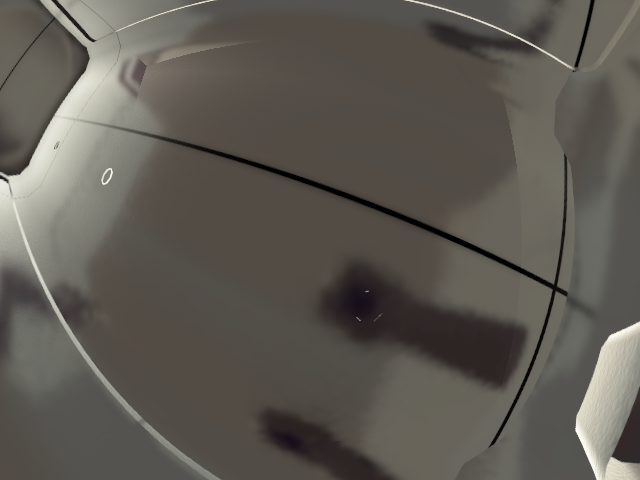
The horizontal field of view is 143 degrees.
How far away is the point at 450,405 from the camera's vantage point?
23 mm

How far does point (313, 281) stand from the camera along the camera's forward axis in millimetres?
29

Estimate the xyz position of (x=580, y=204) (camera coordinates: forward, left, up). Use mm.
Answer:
(24, -39, 5)

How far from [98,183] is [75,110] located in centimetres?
5.8

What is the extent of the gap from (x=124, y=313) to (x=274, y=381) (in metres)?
0.025

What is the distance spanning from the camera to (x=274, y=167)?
3.3 centimetres

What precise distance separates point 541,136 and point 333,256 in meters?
0.039

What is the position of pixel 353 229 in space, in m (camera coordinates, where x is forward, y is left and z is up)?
(0.029, -0.004, 0.001)

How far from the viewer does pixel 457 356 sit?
0.080 feet

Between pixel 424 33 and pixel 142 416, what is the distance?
0.218ft

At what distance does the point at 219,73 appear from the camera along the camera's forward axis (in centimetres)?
4.0

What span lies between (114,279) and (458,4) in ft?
0.231

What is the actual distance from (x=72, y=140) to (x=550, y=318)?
4.62 inches

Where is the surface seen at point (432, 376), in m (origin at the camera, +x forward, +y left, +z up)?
(0.024, -0.013, -0.015)

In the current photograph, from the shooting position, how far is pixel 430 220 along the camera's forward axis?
28mm

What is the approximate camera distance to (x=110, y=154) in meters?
0.041

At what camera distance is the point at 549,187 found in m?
0.027

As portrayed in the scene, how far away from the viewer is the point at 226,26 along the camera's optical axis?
0.041 m
